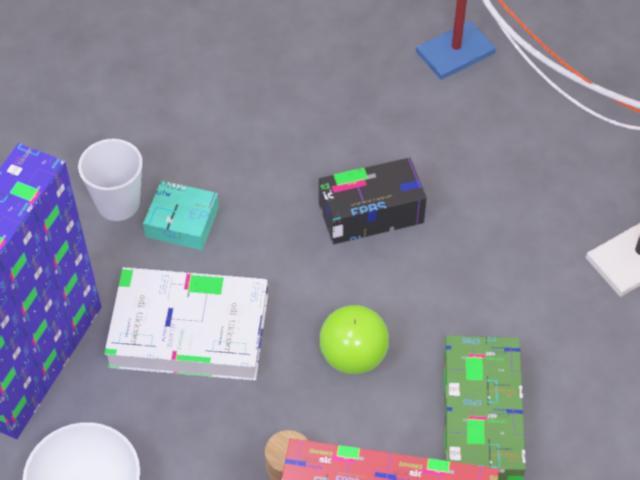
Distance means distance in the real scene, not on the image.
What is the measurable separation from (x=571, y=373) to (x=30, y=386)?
636 millimetres

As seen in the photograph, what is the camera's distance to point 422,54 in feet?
6.367

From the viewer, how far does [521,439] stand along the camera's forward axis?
1.583 m

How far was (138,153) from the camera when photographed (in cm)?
175.3

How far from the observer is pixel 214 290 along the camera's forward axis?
1700mm

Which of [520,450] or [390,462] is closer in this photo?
[390,462]

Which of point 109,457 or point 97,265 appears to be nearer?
point 109,457

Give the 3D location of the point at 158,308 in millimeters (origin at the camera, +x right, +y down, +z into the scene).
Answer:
(-194, 82, 1686)

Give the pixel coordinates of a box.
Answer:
(371, 200)

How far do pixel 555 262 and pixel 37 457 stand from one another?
678 mm

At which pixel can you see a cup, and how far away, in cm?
(111,172), 180.4 cm

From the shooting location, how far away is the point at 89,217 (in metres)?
1.801

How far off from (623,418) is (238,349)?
1.505ft

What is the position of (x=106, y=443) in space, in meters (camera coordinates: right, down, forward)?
(-0.243, 0.231, 1.592)

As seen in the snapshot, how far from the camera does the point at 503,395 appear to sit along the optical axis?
161.5 cm

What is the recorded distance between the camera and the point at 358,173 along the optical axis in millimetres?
1770

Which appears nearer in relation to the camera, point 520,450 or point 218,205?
point 520,450

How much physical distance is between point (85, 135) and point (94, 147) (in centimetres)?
12.1

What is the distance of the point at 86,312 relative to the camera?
168.4 cm
